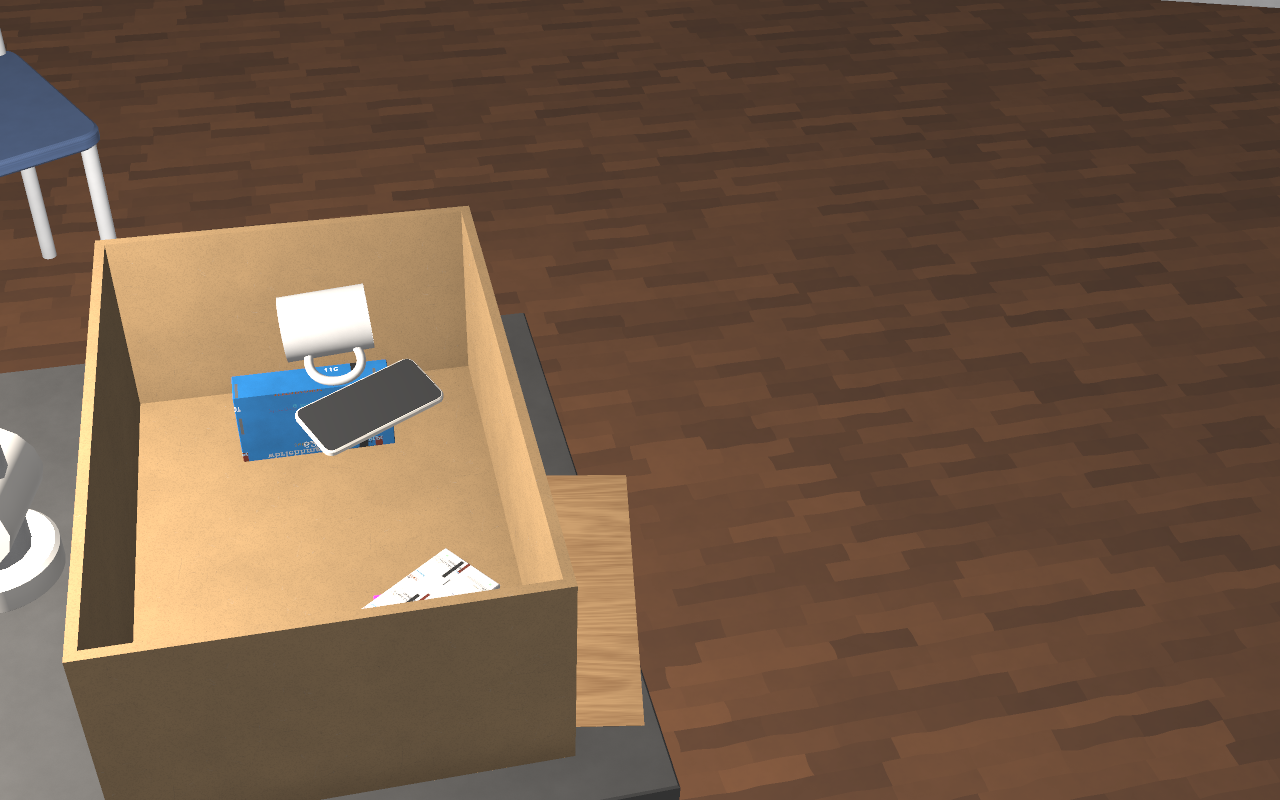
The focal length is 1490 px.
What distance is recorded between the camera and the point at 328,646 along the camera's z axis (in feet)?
3.893

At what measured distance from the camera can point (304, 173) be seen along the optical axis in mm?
3419

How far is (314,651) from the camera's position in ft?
3.892

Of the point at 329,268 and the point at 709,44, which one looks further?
the point at 709,44

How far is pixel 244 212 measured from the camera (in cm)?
328.0

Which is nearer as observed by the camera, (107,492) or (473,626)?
(473,626)

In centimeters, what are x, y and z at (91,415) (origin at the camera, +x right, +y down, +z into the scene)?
(-50.1, 1.4, 135.7)

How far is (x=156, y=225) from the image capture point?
3.226 meters

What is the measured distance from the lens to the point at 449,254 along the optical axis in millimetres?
1685

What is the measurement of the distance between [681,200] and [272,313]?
1818mm

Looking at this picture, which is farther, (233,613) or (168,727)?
(233,613)

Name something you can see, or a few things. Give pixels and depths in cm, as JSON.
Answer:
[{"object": "mug", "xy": [326, 328], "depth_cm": 158.3}]

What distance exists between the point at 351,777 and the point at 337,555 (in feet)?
0.979

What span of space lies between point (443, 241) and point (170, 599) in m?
0.490

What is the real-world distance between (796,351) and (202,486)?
156.9 cm

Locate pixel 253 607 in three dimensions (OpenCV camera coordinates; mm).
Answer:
(-383, 206, 1472)

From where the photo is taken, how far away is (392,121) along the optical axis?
362.6 centimetres

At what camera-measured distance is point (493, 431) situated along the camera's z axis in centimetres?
160.1
